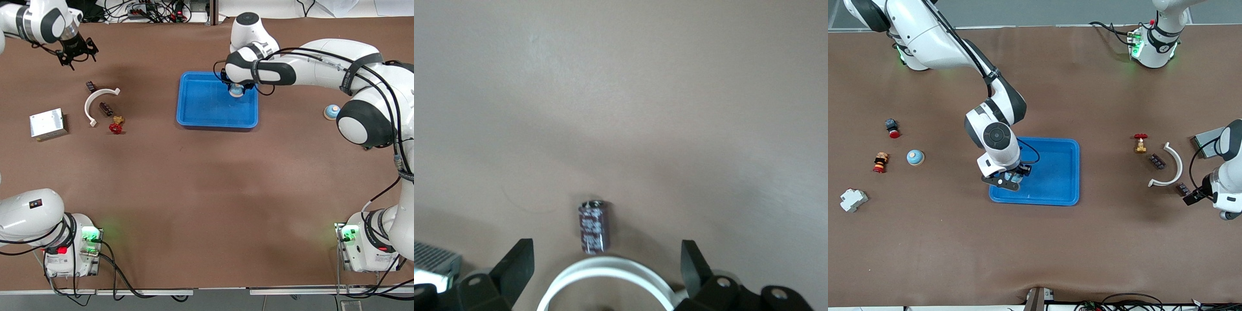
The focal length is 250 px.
[request] farther from camera: point (731, 21) or point (471, 163)?
[reply] Point (471, 163).
[request] Would you say the capacitor @ (592, 225) sits under 10 cm away from the camera? True or false?
[reply] False.
[request] what is distance between point (761, 93) and point (731, 21)
[reply] Approximately 7.4 cm.
[request] Length of the straight line joining the capacitor @ (592, 225) and point (485, 82)?
[reply] Approximately 18.5 cm.
[request] What is the depth value of point (661, 287)?
[reply] Approximately 26.1 cm.
[request] I'd like the distance from the camera to point (801, 289).
[reply] Approximately 26.3 cm.
[request] What depth would a depth sensor at the camera report for point (485, 82)?
[reply] Approximately 26.0 cm.
